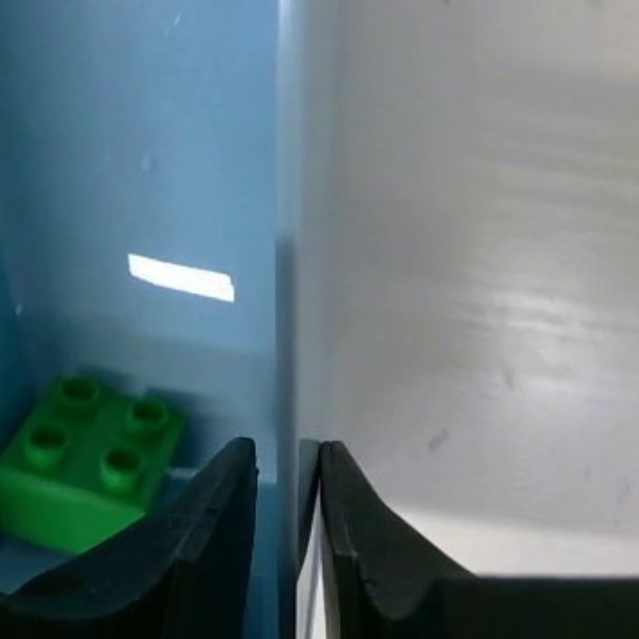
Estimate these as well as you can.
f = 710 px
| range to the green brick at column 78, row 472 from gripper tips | 0.04 meters |
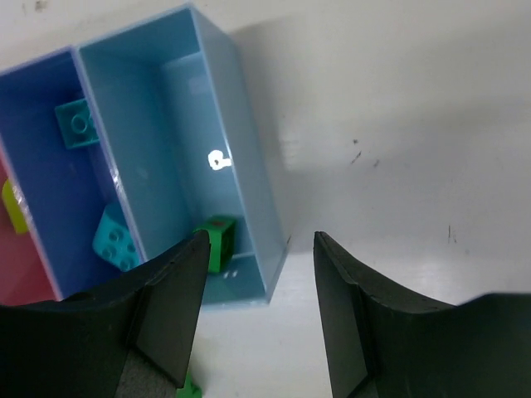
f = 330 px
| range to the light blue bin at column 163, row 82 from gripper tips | 0.16 meters |
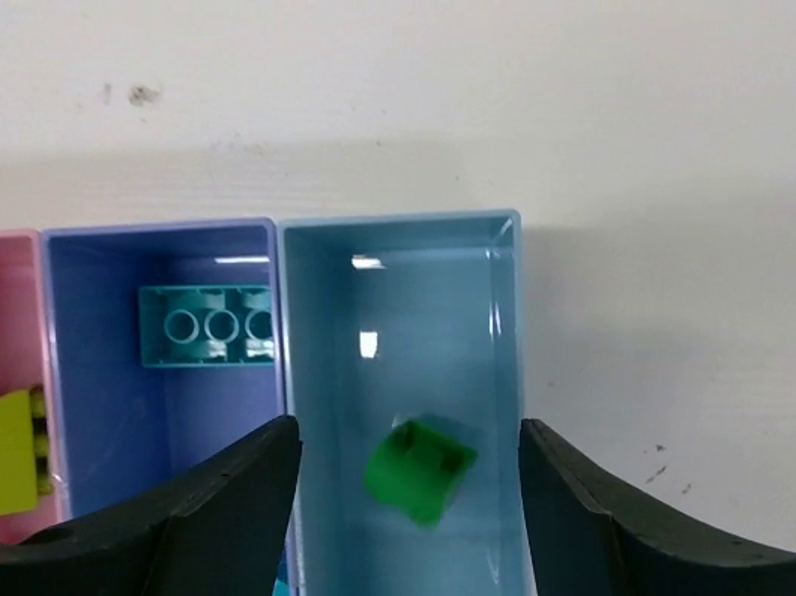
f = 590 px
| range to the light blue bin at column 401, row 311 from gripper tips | 0.11 meters |
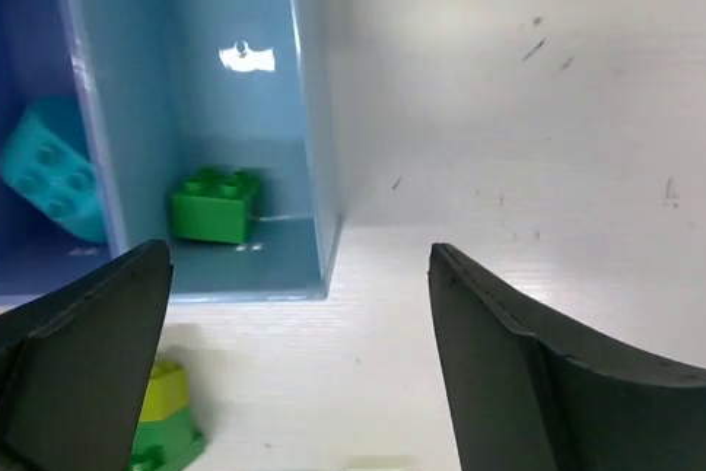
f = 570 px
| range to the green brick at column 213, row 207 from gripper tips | 0.10 meters |
